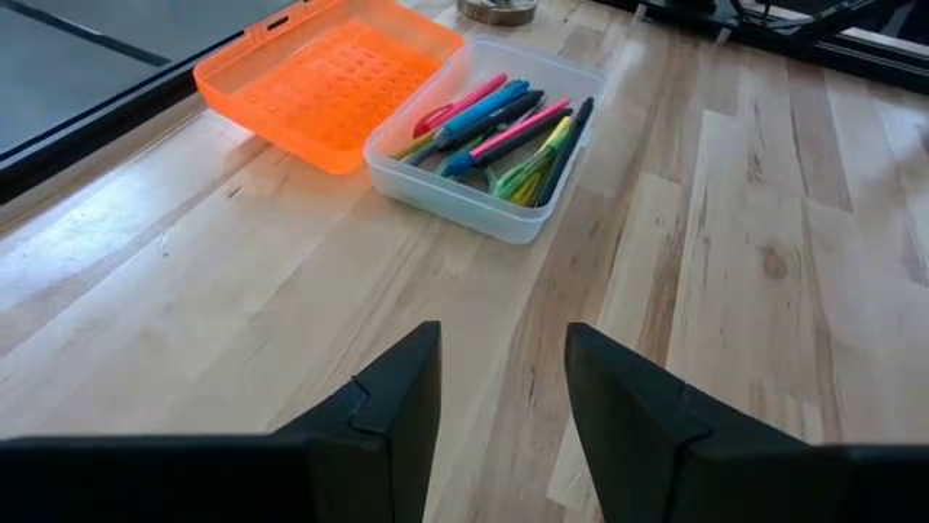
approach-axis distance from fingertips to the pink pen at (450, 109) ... 31.3 cm
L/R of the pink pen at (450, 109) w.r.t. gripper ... left
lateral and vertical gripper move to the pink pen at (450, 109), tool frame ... left: 2.6 cm / up: 4.4 cm
